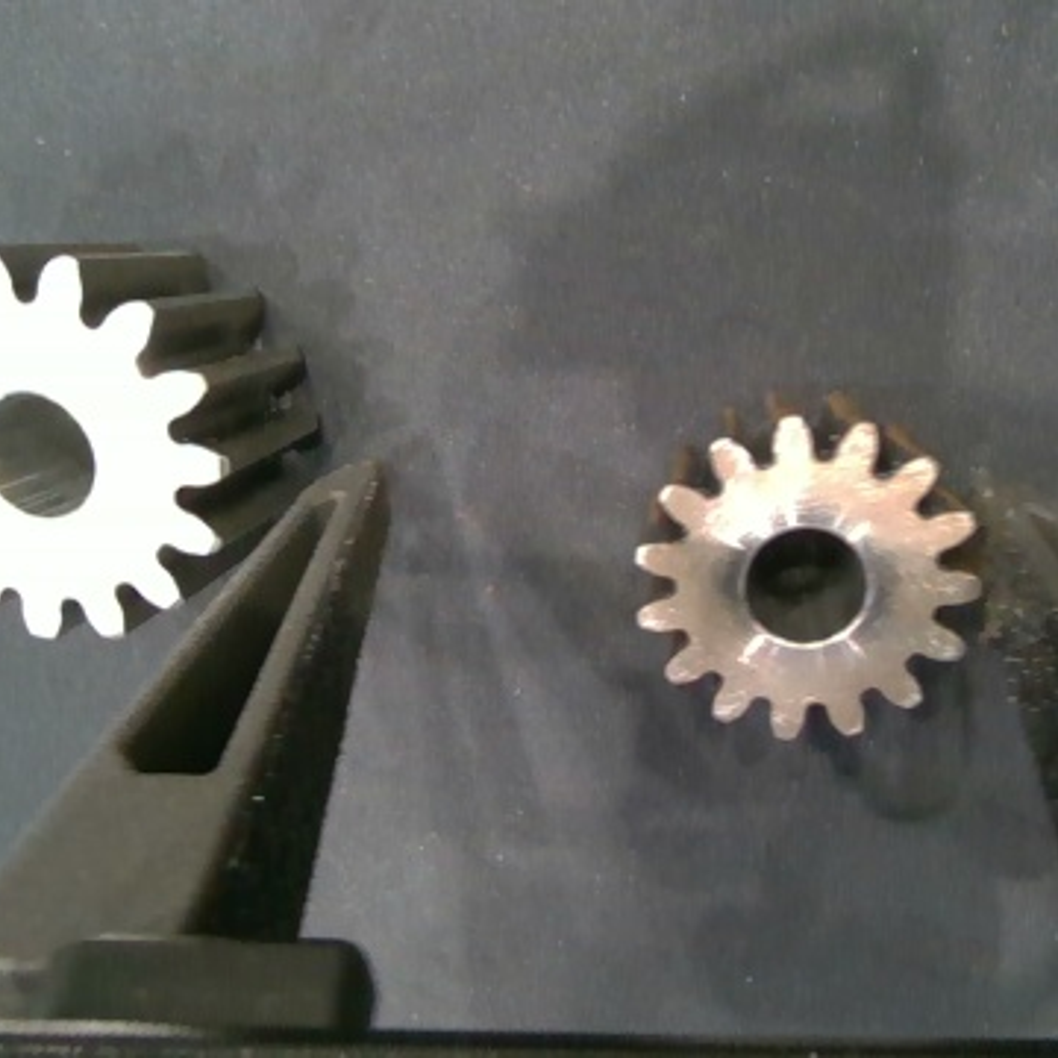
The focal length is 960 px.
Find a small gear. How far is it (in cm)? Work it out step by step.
Pixel: (95, 415)
Endpoints: (82, 248), (82, 612)
Apparent span = 612 - 248 = 364 px
True span ≈ 4.7 cm
Depth = focal length * true span / apparent span = 960 * 4.7 / 364 = 12.4 cm
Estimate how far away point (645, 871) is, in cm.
16.3
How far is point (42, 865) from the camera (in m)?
0.067
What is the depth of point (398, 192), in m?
0.135
